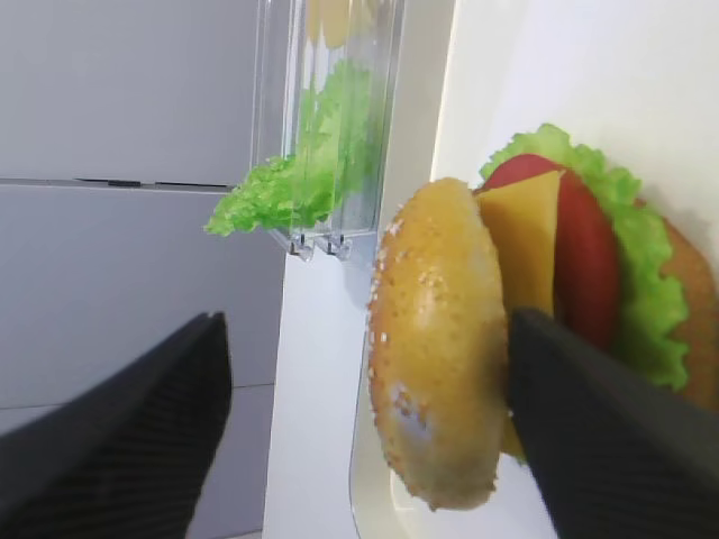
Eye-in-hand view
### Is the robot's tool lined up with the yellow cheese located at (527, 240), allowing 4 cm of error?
No.

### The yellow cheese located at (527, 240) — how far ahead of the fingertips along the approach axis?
0.049 m.

